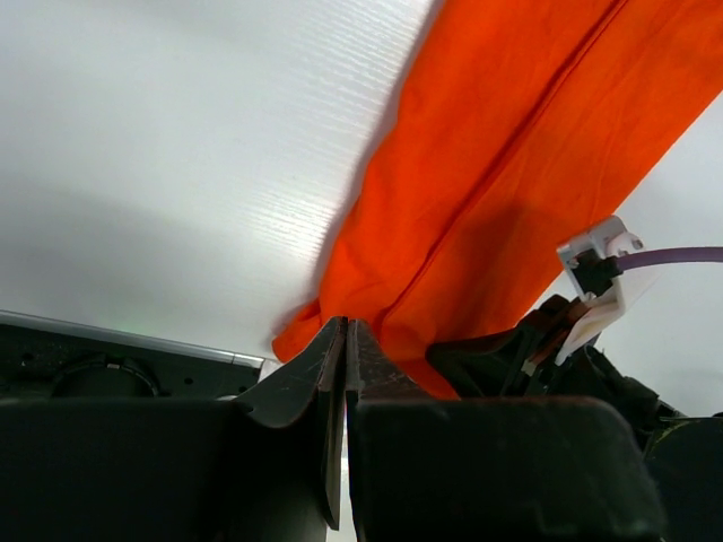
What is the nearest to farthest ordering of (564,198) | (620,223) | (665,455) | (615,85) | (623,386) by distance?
1. (665,455)
2. (620,223)
3. (623,386)
4. (615,85)
5. (564,198)

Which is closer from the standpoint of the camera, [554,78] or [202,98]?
[202,98]

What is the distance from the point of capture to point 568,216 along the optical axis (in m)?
0.33

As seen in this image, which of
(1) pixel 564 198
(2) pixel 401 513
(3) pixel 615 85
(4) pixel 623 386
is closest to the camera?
(2) pixel 401 513

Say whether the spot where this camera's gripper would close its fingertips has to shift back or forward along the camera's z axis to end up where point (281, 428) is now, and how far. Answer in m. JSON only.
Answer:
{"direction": "back", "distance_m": 0.103}

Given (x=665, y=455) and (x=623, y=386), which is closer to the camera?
(x=665, y=455)

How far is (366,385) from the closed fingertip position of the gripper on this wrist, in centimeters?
6.3

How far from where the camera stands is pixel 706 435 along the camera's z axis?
0.18 m

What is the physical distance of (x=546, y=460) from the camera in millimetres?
31

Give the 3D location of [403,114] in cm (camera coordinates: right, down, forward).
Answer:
(2.3, -9.7, 26.3)

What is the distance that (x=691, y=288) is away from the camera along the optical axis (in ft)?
1.34

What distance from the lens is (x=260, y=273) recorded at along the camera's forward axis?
29.9 centimetres

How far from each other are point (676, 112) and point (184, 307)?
0.36 metres

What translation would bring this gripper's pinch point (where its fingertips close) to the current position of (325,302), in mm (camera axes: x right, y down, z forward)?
(-21, 1, 161)

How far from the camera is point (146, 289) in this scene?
0.29 metres

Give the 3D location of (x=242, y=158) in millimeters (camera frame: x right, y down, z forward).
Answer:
(-72, -70, 259)

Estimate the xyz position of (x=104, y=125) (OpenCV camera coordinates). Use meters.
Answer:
(-0.139, -0.081, 0.234)

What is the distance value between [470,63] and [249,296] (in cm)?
20.4

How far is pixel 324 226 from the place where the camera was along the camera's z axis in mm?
292

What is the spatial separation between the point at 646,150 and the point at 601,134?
45 mm

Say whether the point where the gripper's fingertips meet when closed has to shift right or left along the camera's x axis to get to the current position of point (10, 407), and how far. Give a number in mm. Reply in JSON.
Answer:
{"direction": "left", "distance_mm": 22}

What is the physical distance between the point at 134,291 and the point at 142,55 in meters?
0.14

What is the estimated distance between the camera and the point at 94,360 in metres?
0.29

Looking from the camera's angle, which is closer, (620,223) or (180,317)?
(620,223)

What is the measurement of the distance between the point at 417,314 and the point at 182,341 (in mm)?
172

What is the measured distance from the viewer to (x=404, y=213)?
29.3cm

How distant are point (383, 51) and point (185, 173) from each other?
0.13m
